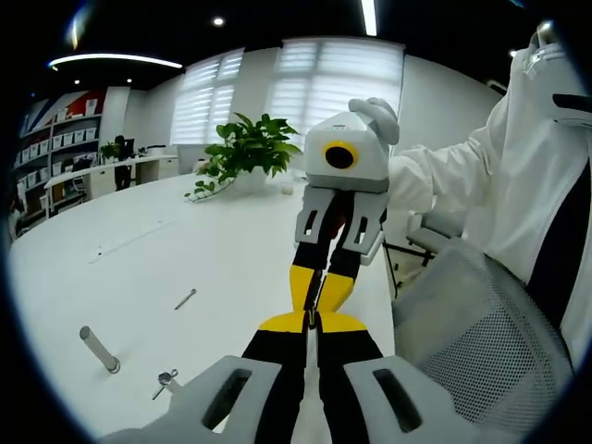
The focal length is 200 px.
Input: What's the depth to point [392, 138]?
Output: The depth is 5.6 inches.
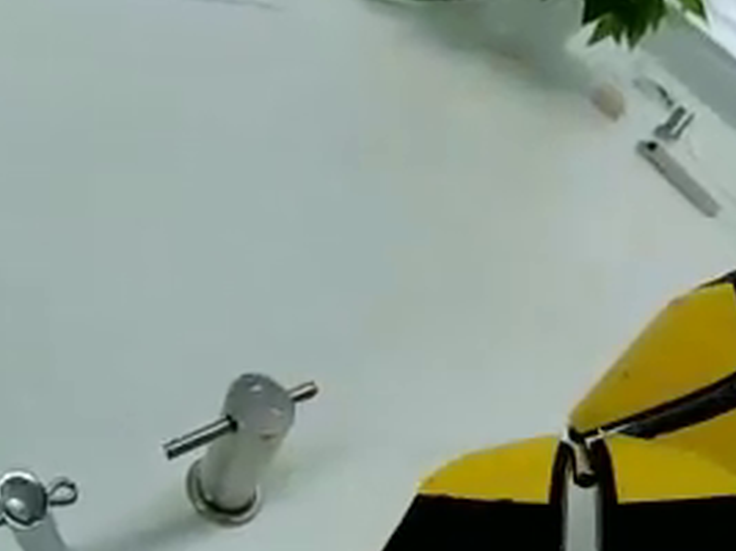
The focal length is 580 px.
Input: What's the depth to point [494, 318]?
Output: The depth is 13.3 inches.
